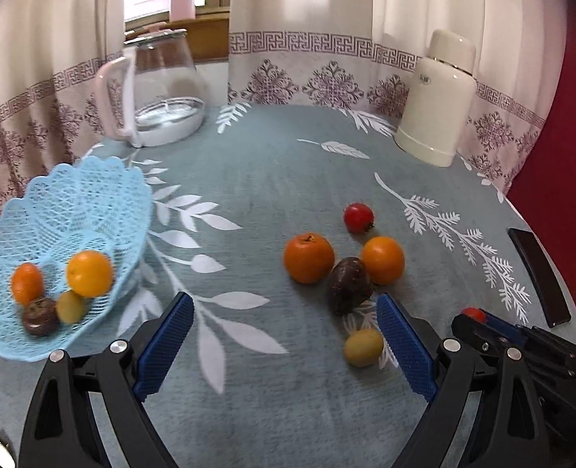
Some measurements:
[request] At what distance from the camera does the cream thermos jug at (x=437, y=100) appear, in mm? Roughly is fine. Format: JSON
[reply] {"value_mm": 309}
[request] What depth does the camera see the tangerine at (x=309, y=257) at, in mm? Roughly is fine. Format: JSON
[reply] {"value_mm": 178}
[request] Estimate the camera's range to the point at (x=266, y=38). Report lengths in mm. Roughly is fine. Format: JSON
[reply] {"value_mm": 415}
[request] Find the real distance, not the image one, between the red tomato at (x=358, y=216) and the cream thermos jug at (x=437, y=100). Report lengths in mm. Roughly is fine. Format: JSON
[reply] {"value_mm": 281}
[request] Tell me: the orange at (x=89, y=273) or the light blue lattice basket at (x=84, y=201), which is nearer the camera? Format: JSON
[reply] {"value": "orange"}
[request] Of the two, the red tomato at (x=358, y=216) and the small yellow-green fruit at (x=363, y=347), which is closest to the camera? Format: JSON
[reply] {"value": "small yellow-green fruit"}
